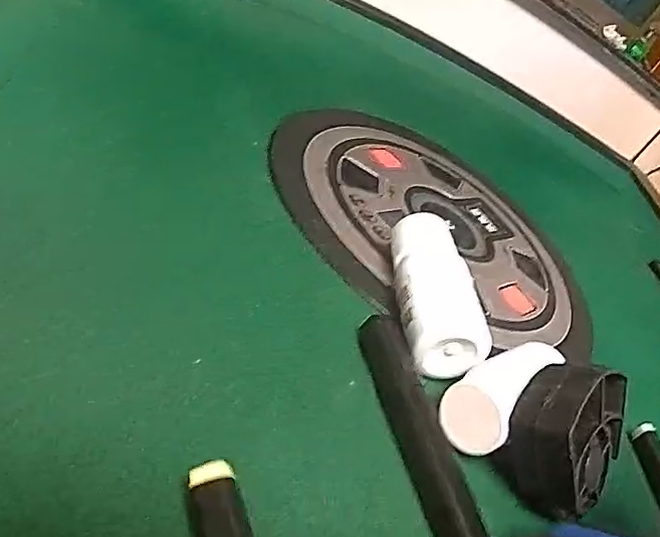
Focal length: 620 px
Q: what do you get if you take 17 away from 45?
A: 45 minus 17 is 28.
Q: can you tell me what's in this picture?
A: a round grey and black weight plate design, a white bottle, another white item and some black parts on a green surface.
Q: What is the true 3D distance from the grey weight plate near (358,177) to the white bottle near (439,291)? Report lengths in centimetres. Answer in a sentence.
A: The Euclidean distance from the grey weight plate near (358,177) to the white bottle near (439,291) measures 11.6 cm.
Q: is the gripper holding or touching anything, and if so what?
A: hard to tell for sure from this view
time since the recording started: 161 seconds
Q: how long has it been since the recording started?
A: 161 seconds
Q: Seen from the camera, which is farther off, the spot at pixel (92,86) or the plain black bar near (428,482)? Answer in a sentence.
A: Of the spot at pixel (92,86) and the plain black bar near (428,482), the one farther from the camera is the spot at pixel (92,86).
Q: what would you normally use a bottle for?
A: holding liquids
